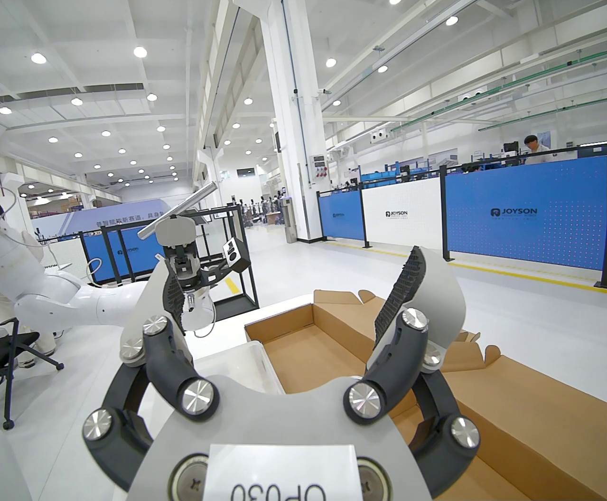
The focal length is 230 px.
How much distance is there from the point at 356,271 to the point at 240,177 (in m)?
3.420

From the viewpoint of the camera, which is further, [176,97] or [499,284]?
[176,97]

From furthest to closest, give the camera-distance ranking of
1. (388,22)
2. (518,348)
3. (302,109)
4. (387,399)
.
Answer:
(388,22) → (302,109) → (518,348) → (387,399)

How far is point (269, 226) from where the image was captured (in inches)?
193.65

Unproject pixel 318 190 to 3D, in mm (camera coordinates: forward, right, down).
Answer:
(3277, 187, -866)

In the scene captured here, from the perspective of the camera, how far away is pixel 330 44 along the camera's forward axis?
3494mm

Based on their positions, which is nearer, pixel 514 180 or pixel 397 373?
pixel 397 373

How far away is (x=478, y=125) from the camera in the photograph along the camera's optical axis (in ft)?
13.266

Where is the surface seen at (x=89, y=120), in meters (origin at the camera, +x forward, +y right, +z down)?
(3.840, -4.015, -2.417)

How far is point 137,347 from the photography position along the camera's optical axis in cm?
7.5

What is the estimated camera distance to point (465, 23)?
329.6 centimetres

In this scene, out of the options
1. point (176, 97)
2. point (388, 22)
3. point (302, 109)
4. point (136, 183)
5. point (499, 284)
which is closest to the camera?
point (499, 284)

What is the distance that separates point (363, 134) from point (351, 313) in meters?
5.380

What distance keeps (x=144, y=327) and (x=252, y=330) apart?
0.546m

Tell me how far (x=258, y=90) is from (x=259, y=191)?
188.0 centimetres

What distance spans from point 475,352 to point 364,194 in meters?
3.009

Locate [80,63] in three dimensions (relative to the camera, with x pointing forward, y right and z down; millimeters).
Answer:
(2780, -3207, -2680)

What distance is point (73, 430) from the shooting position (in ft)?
3.670

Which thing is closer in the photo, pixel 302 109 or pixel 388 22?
pixel 302 109

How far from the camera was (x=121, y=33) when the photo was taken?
2.612 metres

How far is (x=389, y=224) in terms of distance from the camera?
310.3cm

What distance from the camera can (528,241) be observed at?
202.0 centimetres

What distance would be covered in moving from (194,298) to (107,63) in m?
4.696
